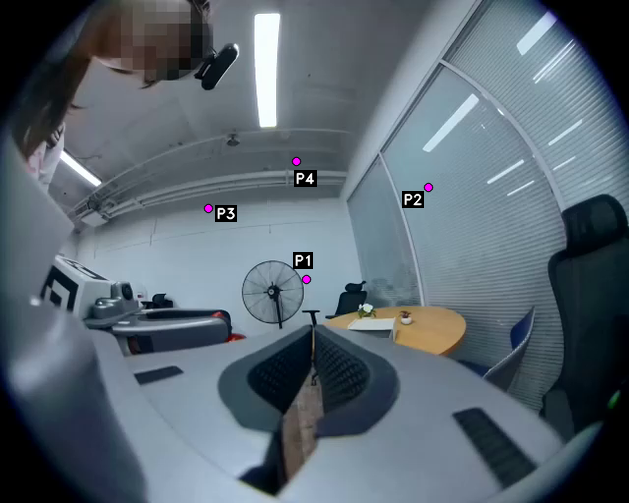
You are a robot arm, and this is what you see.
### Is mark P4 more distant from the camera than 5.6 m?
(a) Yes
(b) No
(b)

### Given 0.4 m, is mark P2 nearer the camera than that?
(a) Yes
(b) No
(b)

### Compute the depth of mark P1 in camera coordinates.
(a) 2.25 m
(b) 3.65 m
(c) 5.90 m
(a)

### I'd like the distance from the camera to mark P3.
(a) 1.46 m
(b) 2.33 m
(b)

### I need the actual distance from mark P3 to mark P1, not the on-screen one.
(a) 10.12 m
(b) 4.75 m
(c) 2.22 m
(c)

